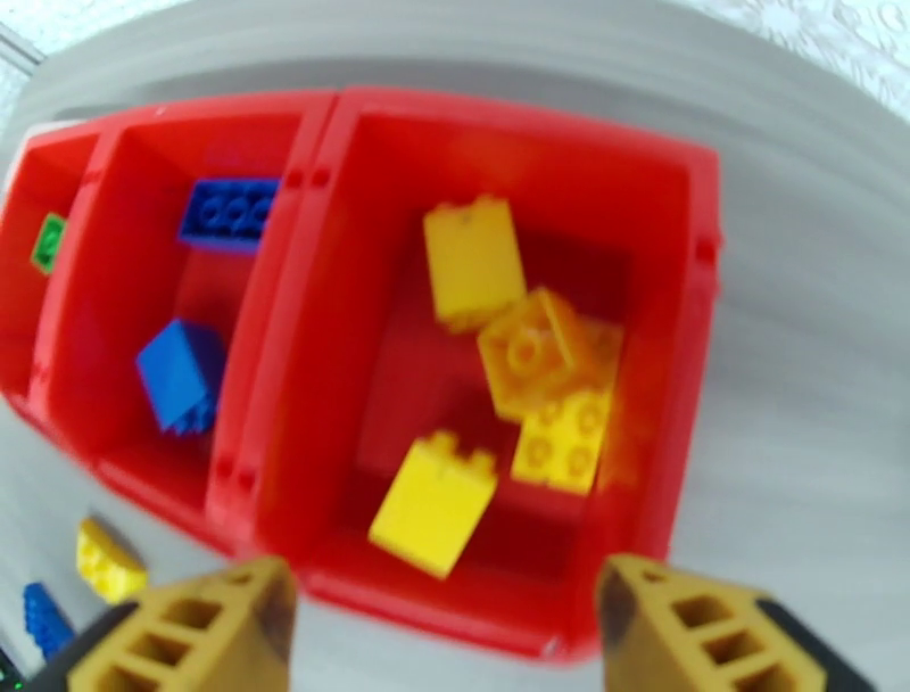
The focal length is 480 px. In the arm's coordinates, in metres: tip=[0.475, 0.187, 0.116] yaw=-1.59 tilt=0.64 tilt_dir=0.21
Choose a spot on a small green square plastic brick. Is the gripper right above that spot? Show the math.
Small green square plastic brick: at (58, 229)
Where the gripper would land: (497, 504)
Error right in the picture ~ -0.250 m
Error up in the picture ~ 0.136 m
Picture right, in the arm's axes = (cos(yaw), sin(yaw)) = (cos(-1.59), sin(-1.59)) = (-0.019, -1.000)
Picture up, in the arm's axes = (-sin(yaw), cos(yaw)) = (1.000, -0.019)
Move = error right * picture right + error up * picture up = -0.250 * (-0.019, -1.000) + 0.136 * (1.000, -0.019) = (0.141, 0.247) m
Goal = tip + move = (0.475, 0.187) + (0.141, 0.247) = (0.616, 0.434) m
Distance to move = sqrt(0.141**2 + 0.247**2) = 0.284 m
Lined up (within 0.02 m)? 0.284 >= 0.02, so no
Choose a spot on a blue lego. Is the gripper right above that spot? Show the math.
Blue lego: at (181, 365)
Where the gripper would land: (497, 504)
Error right in the picture ~ -0.130 m
Error up in the picture ~ 0.055 m
Picture right, in the arm's axes = (cos(yaw), sin(yaw)) = (cos(-1.59), sin(-1.59)) = (-0.019, -1.000)
Picture up, in the arm's axes = (-sin(yaw), cos(yaw)) = (1.000, -0.019)
Move = error right * picture right + error up * picture up = -0.130 * (-0.019, -1.000) + 0.055 * (1.000, -0.019) = (0.057, 0.129) m
Goal = tip + move = (0.475, 0.187) + (0.057, 0.129) = (0.532, 0.316) m
Distance to move = sqrt(0.057**2 + 0.129**2) = 0.141 m
Lined up (within 0.02 m)? 0.141 >= 0.02, so no
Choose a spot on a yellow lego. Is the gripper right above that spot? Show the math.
Yellow lego: at (440, 493)
Where the gripper would land: (497, 504)
Error right in the picture ~ -0.016 m
Error up in the picture ~ 0.010 m
Picture right, in the arm's axes = (cos(yaw), sin(yaw)) = (cos(-1.59), sin(-1.59)) = (-0.019, -1.000)
Picture up, in the arm's axes = (-sin(yaw), cos(yaw)) = (1.000, -0.019)
Move = error right * picture right + error up * picture up = -0.016 * (-0.019, -1.000) + 0.010 * (1.000, -0.019) = (0.010, 0.016) m
Goal = tip + move = (0.475, 0.187) + (0.010, 0.016) = (0.485, 0.203) m
Distance to move = sqrt(0.010**2 + 0.016**2) = 0.019 m
Lined up (within 0.02 m)? 0.019 < 0.02, so yes
